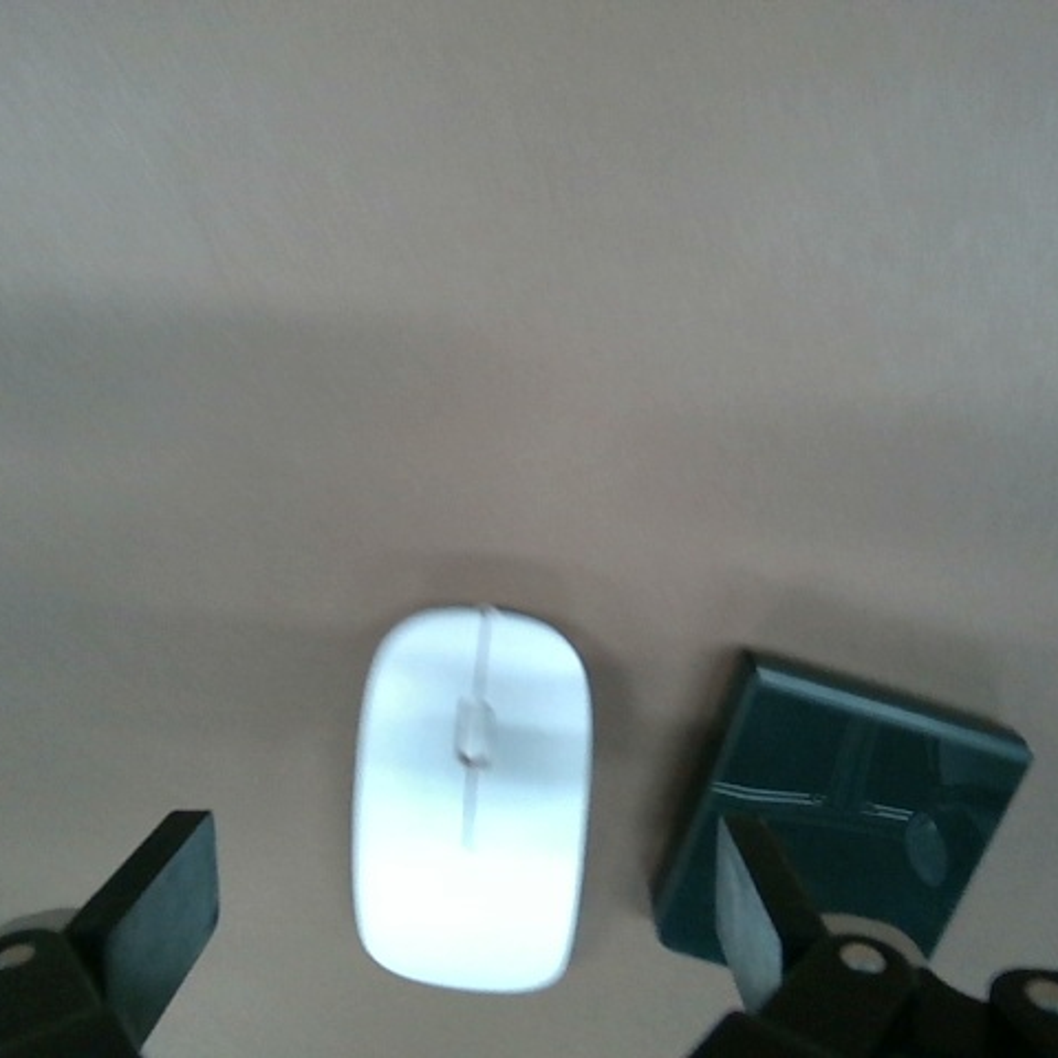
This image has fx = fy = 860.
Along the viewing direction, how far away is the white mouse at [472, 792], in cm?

20.6 centimetres

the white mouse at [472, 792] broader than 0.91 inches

yep

